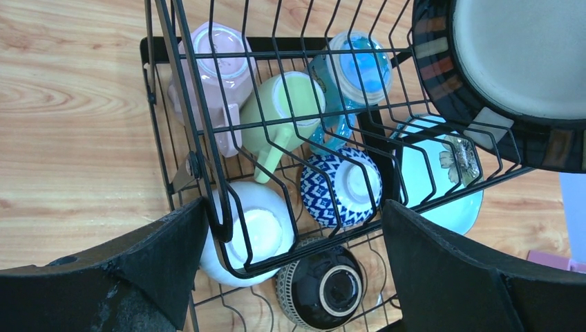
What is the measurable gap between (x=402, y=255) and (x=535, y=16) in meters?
0.212

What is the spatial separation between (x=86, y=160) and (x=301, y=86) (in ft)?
0.804

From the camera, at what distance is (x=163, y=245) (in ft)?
0.313

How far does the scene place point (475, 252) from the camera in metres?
0.083

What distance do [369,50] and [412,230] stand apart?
0.785 feet

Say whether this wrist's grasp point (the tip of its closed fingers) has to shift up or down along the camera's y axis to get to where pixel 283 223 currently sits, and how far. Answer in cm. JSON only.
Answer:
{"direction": "down", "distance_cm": 4.0}

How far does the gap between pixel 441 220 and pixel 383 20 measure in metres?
0.362

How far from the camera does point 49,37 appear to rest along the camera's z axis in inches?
12.68

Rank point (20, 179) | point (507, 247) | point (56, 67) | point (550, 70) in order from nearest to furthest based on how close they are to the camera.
point (550, 70) < point (20, 179) < point (56, 67) < point (507, 247)

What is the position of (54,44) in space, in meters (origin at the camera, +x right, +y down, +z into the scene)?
(-0.267, -0.136, 0.323)

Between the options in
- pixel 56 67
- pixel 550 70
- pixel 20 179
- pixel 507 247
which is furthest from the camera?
pixel 507 247

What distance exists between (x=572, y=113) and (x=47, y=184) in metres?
0.457

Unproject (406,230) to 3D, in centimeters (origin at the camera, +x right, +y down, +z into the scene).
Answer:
(4.2, 2.4, 11.6)

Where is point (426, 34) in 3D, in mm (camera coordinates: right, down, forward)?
(114, -120, 264)

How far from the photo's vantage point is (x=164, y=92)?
363 mm

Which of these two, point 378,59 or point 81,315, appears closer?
point 81,315

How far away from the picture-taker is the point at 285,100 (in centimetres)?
29.8

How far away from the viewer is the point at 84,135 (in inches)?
12.69

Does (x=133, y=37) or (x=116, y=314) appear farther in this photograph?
(x=133, y=37)

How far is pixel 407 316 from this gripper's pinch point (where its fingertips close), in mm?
68

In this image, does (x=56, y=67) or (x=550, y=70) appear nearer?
(x=550, y=70)

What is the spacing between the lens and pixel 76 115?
32.2 centimetres

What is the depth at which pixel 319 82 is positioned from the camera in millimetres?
322

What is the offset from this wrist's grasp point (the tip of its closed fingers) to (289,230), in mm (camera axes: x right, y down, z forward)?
(-9, 49, 171)

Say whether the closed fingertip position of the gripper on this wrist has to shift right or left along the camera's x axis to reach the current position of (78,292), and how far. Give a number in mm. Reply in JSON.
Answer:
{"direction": "left", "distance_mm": 42}

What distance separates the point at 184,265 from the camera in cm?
11.4

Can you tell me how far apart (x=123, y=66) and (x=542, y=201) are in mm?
831
